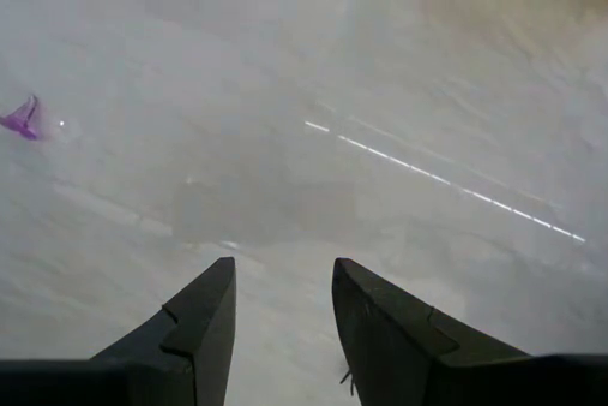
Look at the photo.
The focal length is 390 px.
lateral correction for the small purple decoration (centimeters; count left as positive) ... +13.8
tool tip to the small purple decoration along axis (centimeters) ... 11.8
